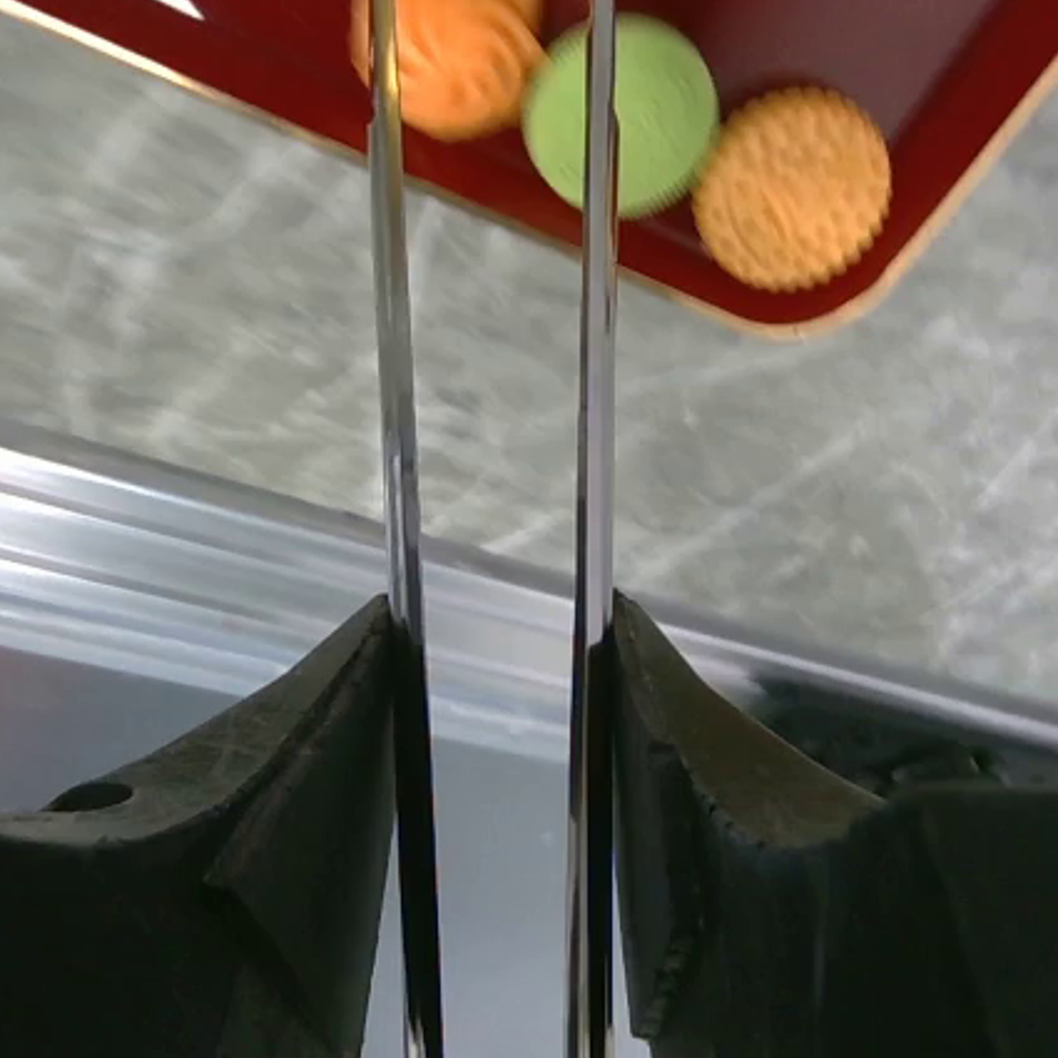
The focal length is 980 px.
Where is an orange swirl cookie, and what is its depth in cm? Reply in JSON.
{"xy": [466, 6], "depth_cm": 20.6}
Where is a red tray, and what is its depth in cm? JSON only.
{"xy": [937, 13], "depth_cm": 22.2}
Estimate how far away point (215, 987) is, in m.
0.066
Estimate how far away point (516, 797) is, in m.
0.427
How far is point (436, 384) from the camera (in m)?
0.284
